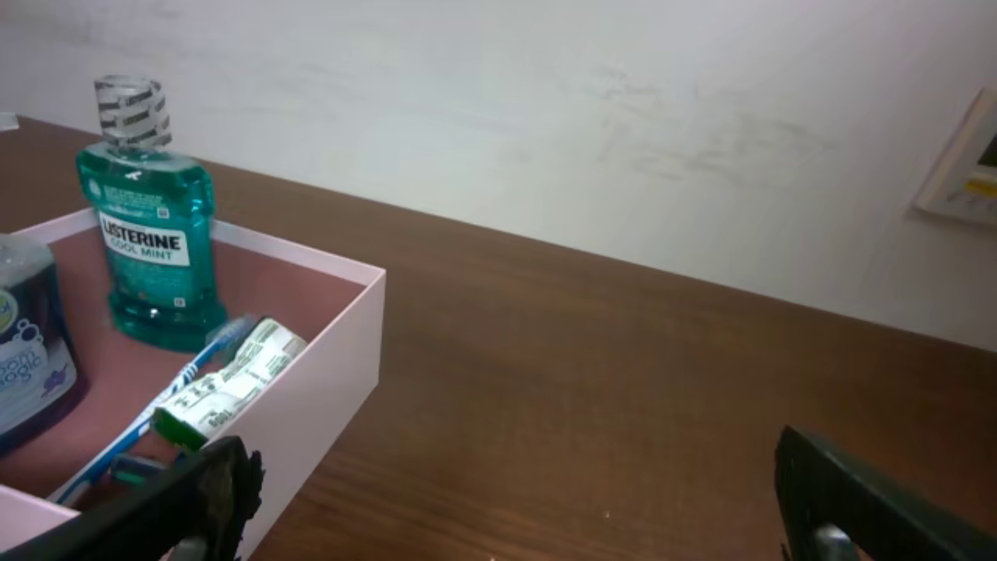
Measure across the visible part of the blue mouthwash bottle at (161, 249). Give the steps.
Real size ≈ 17.4 cm
Opposite edges: (121, 76), (185, 349)
Size in pixels = √((185 − 121)² + (349 − 76)²) = 280 px
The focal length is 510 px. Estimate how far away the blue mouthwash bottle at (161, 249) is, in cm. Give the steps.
Distance = focal length × real size / size in pixels = 510 × 17.4 / 280 = 31.7 cm
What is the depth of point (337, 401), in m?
0.293
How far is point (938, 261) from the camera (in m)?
0.555
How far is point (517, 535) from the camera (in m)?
0.274
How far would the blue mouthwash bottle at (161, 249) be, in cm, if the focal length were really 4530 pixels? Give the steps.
Distance = focal length × real size / size in pixels = 4530 × 17.4 / 280 = 281.5 cm
